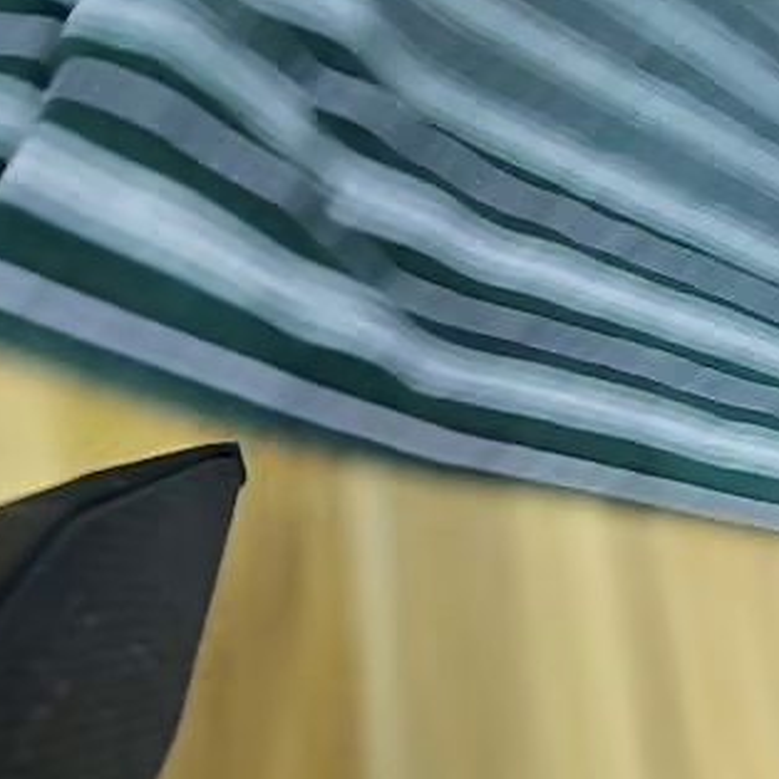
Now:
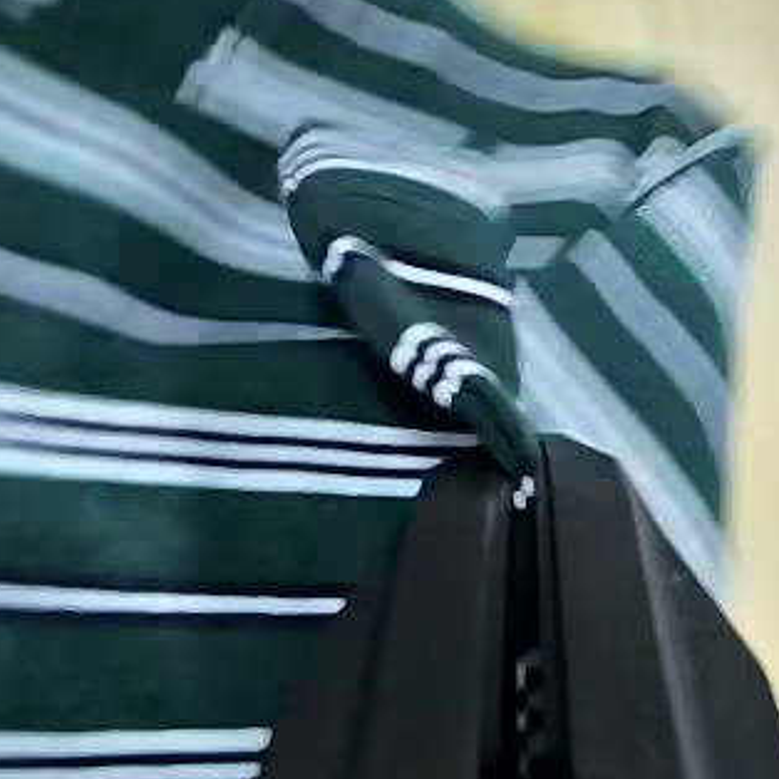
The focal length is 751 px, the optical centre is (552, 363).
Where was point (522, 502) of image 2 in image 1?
on the gripper
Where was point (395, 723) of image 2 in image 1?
on the gripper
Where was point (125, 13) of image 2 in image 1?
out of view
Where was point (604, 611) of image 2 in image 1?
on the gripper
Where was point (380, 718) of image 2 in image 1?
on the gripper
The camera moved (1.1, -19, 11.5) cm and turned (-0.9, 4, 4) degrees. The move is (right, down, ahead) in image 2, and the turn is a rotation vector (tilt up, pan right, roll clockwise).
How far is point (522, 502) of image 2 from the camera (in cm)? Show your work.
In image 1: it moves with the camera, so can't triangulate
Estimated depth ~ 8.0 cm
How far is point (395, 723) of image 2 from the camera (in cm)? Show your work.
In image 1: it moves with the camera, so can't triangulate
Estimated depth ~ 5.8 cm
